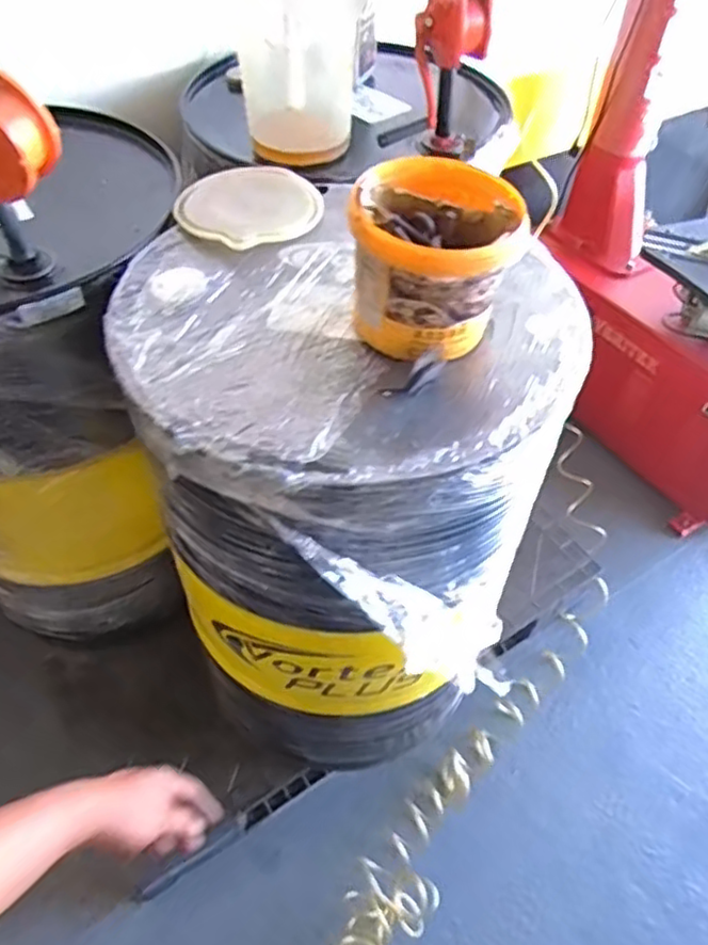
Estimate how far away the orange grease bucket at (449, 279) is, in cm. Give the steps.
Endpoints: (443, 157), (443, 359)
Physical size ≈ 22.2 cm
Size in pixels = 359 - 157 = 202 px
Focal length ≈ 690 px
Depth = focal length * physical size / size in pixels = 690 * 22.2 / 202 = 75.8 cm
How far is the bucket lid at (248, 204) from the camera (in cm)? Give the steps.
Endpoints: (175, 222), (319, 191)
Physical size ≈ 20.1 cm
Size in pixels = sqrt((319 - 175)^2 + (222 - 191)^2) = 147 px
Depth = focal length * physical size / size in pixels = 690 * 20.1 / 147 = 94.3 cm
